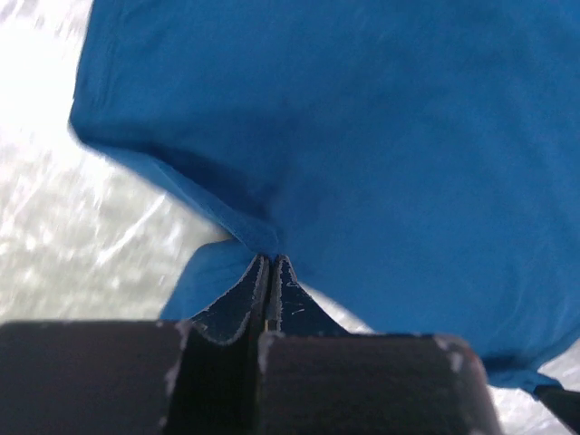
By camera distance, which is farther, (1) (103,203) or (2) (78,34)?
(1) (103,203)

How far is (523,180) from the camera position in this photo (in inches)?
12.07

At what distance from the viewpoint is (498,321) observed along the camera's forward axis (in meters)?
0.403

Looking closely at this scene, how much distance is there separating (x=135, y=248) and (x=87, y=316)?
0.262 feet

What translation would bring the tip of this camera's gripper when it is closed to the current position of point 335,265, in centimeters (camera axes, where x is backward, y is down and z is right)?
(-16.3, 2.2, 4.7)

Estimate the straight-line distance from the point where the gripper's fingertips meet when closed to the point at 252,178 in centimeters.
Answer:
12.3

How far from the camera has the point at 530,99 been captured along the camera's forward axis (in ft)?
0.886

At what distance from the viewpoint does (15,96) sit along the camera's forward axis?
0.677 feet

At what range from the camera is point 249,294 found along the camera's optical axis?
98 millimetres

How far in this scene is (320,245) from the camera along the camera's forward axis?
29.9 cm

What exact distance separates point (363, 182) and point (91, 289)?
9.11 inches

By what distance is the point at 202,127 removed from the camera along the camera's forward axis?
0.771ft

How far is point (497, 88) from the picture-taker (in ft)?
0.848

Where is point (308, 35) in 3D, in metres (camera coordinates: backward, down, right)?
(-0.219, -0.115, 0.012)

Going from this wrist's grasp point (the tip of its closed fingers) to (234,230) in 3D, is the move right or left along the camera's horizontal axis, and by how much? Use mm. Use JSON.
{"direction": "left", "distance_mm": 34}

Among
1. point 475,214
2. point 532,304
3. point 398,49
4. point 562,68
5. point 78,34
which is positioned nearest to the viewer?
point 78,34

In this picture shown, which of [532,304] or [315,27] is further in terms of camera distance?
[532,304]

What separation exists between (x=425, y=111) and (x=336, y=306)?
0.191m

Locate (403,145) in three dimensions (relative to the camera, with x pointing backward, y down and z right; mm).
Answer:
(-267, -56, 87)

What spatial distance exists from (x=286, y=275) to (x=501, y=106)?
0.244 m

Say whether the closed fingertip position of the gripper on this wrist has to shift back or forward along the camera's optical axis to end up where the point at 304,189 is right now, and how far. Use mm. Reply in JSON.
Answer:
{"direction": "forward", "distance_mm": 123}

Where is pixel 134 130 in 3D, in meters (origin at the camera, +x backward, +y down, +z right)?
(-0.228, -0.058, -0.099)

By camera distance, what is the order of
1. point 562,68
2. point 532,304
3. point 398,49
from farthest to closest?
point 532,304 → point 562,68 → point 398,49

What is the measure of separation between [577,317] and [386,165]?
1.174 ft

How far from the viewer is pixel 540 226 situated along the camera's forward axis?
0.341 m

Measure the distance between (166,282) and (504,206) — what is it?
302 millimetres
